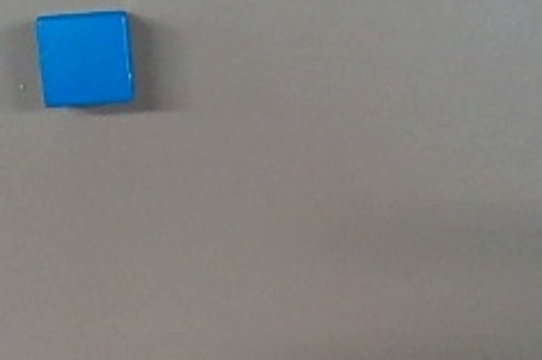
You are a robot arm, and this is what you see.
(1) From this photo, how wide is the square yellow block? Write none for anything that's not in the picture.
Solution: none
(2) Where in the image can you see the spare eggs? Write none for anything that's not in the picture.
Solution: none
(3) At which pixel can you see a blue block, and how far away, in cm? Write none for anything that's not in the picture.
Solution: (86, 60), 49 centimetres
